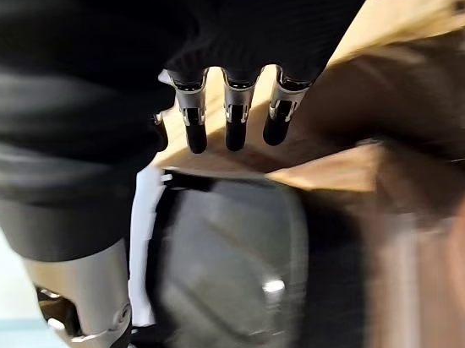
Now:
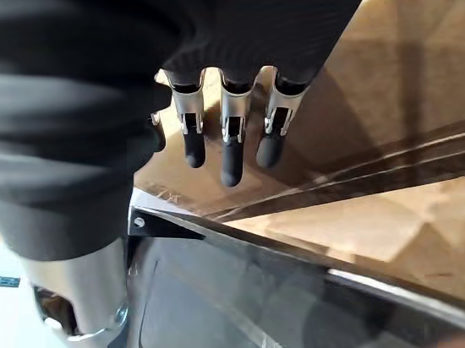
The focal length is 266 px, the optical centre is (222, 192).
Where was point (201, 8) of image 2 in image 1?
on the gripper
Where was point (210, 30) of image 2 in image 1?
on the gripper
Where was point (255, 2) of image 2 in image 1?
on the gripper
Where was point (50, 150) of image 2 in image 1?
on the gripper
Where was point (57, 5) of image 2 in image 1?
on the gripper
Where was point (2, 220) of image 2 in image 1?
on the gripper
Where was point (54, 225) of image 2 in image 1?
on the gripper
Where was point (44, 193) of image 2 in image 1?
on the gripper
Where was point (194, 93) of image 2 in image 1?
on the gripper
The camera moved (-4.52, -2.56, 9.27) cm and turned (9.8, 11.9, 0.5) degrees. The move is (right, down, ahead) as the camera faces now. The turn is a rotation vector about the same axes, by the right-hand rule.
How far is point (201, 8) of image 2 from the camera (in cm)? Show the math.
Match in image 1: it moves with the camera, so can't triangulate
Depth by eye ≈ 5.5 cm
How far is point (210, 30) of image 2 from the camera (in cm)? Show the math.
Match in image 1: it moves with the camera, so can't triangulate
Depth by eye ≈ 6.5 cm
